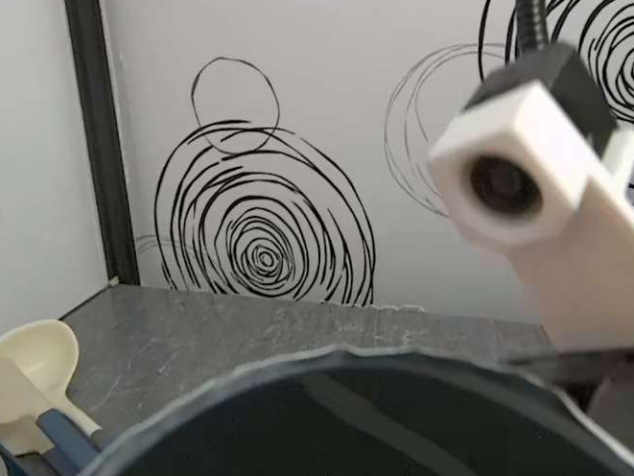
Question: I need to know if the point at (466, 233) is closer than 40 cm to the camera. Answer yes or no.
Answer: Yes.

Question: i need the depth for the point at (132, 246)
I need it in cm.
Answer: Approx. 93.0 cm.

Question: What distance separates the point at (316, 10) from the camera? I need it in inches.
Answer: Approx. 27.9 in.

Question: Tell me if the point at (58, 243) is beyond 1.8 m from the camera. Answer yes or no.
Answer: No.

